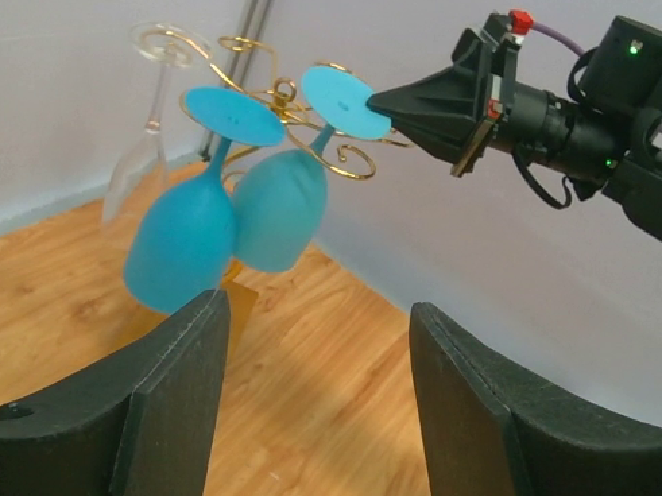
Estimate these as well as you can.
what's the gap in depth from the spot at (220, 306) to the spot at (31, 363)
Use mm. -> About 448 mm.
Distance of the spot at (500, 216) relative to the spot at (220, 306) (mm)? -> About 749 mm.
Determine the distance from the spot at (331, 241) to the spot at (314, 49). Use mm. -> About 316 mm.
